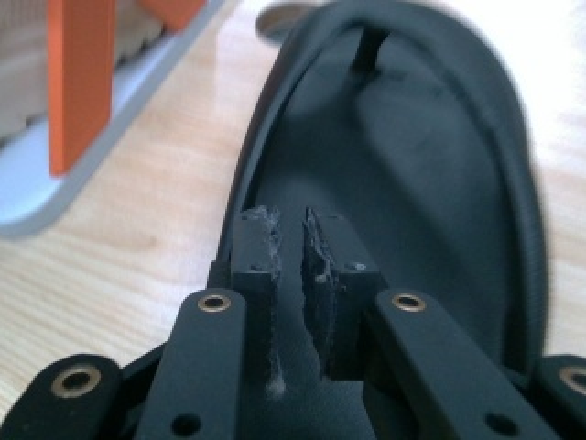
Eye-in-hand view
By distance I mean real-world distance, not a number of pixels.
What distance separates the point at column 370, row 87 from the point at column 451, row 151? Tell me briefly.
Just about 4.8cm.
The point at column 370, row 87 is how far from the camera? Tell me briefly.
Somewhere near 19.3cm.
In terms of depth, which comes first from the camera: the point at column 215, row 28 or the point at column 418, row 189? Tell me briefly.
That would be the point at column 418, row 189.
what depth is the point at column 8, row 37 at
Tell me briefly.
The depth is 15.3cm.
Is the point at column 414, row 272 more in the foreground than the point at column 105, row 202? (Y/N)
Y.
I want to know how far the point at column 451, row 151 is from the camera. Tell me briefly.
17.8cm.
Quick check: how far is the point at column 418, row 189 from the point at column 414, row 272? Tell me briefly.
They're about 4.2cm apart.
